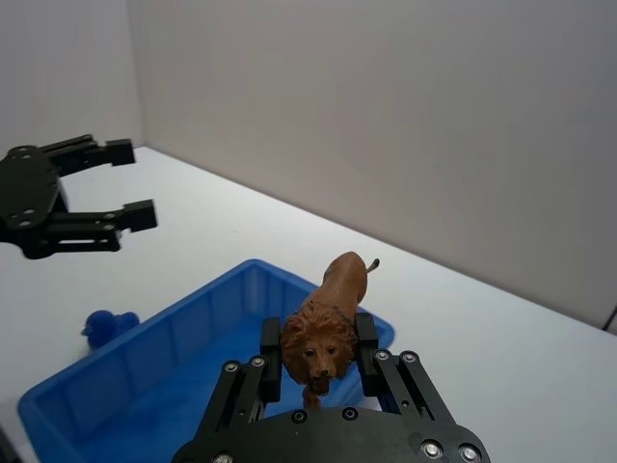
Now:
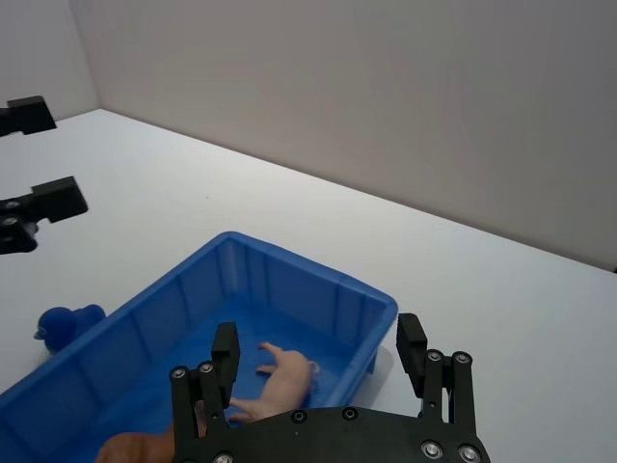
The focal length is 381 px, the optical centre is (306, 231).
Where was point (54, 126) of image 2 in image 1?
[133, 161]
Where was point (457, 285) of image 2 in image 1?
[452, 326]
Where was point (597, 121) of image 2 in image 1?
[579, 190]
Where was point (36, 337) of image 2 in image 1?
[82, 333]
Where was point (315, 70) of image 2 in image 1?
[339, 129]
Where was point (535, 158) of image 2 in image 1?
[527, 219]
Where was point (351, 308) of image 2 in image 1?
hidden
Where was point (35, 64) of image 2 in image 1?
[97, 105]
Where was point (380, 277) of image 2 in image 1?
[383, 313]
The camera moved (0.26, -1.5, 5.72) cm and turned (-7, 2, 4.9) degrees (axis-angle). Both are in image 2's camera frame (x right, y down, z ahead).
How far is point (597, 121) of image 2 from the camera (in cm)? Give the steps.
Same point in image 1: (579, 190)
Lens distortion: small
Without the rotation = (579, 190) rotated by (7, -2, -4.9) degrees = (559, 121)
Disparity in x = 559 - 597 = -38 px
Pixels from centre = 559 - 306 = 253 px
Depth = (focal length * move right - pixels from centre * move ahead) / disparity = (381 * 0.26 - 253 * 5.72) / (-38) = (99.06 - 1447.16) / (-38) = -1348.1 / (-38) = 35.5 cm
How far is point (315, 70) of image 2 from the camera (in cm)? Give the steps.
Same point in image 1: (339, 129)
Lens distortion: small
Without the rotation = (339, 129) rotated by (7, -2, -4.9) degrees = (316, 75)
Disparity in y = 75 - 70 = 5 px, too small to triangulate
Depth by eye ≈ 50.5 cm
